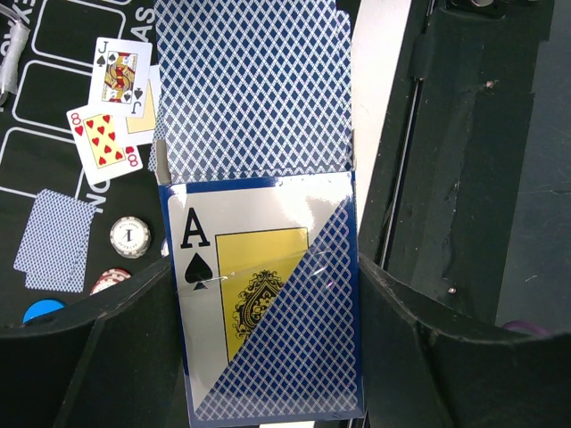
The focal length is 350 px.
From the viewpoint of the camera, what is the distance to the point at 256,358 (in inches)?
4.79

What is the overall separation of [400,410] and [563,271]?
434mm

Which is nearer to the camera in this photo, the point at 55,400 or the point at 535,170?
the point at 55,400

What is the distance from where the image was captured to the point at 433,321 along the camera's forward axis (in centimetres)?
7.7

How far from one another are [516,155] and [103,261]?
0.48 m

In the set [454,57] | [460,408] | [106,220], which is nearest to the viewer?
[460,408]

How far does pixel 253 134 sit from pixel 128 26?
1.225ft

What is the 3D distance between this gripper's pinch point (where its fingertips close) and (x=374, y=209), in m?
0.27

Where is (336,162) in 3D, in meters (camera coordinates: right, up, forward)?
(0.018, 0.019, 0.121)

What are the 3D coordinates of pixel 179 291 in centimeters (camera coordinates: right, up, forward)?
(-3.5, -2.5, 11.8)

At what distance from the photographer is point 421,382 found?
68 mm

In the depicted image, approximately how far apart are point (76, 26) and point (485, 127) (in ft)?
1.58

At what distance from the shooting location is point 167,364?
0.11m

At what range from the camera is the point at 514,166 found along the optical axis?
404mm

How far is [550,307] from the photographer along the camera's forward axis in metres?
0.40

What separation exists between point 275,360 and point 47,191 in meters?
0.38

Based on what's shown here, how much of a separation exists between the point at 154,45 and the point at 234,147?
0.35m

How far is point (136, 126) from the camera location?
0.39m

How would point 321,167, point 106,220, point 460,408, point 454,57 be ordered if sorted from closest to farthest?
point 460,408, point 321,167, point 106,220, point 454,57

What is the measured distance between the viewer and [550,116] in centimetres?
40.8

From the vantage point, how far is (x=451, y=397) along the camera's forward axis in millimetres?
60

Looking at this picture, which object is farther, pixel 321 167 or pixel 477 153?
pixel 477 153

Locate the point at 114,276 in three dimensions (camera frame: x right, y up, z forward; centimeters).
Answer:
(-18.0, -6.3, 37.2)

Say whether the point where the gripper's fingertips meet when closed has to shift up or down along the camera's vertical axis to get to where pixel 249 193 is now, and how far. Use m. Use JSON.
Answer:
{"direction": "up", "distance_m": 0.025}

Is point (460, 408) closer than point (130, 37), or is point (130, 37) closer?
point (460, 408)

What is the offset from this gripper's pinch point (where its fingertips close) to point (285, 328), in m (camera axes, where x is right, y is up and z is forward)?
(0.006, -0.021, -0.028)

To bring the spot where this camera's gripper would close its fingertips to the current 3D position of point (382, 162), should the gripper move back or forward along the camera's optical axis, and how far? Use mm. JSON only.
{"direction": "forward", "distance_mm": 251}
